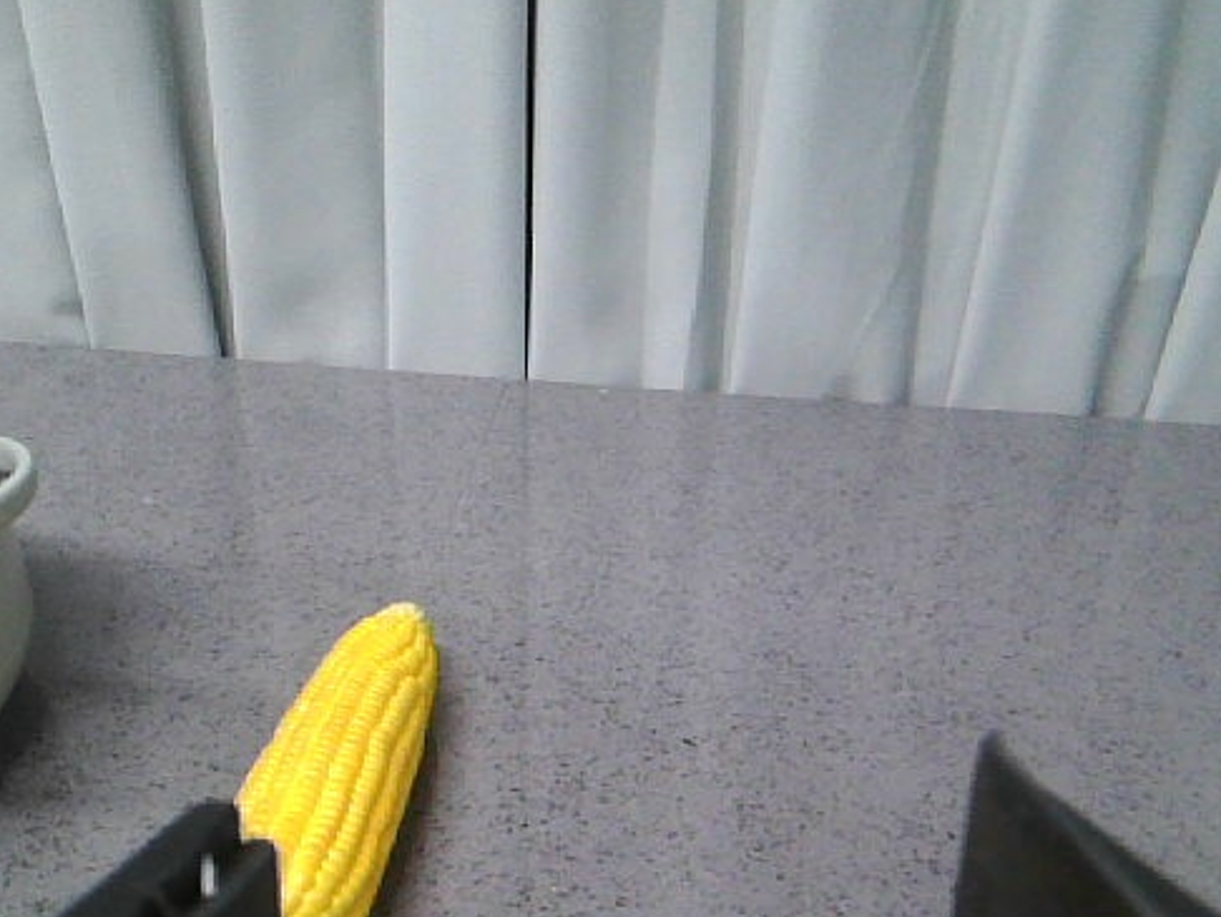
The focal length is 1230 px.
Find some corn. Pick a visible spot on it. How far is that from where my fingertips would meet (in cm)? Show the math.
Where the fingertips would meet: at (619, 881), depth ≈ 11.7 cm
Corn: at (325, 795), depth ≈ 37.4 cm
Forward = object depth - fingertip depth = 37.4 - 11.7 = 25.7 cm
Right of the fingertips ≈ -8.2 cm
Down from the fingertips ≈ 4.4 cm
Straight-line distance = √(forward² + right² + down²) = √(25.7² + (-8.2)² + 4.4²) = 27.3 cm
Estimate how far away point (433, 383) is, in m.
0.788
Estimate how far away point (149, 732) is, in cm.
46.9
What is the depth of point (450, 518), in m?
0.630
